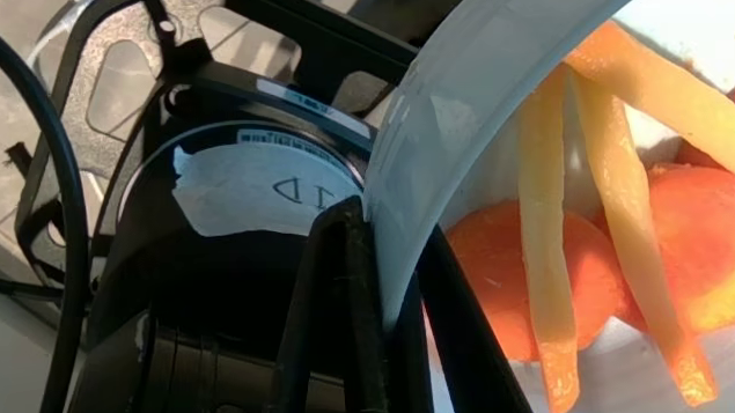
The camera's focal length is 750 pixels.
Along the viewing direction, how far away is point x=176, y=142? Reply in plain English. From the look of it, point x=176, y=142 is 23.0 centimetres from the camera.
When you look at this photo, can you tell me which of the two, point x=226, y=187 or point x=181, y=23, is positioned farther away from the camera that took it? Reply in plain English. Of point x=226, y=187 and point x=181, y=23, the more distant from the viewpoint is point x=181, y=23.
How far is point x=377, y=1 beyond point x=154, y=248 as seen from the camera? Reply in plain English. Point x=377, y=1 sits deeper in the scene than point x=154, y=248, by 51.5 centimetres.
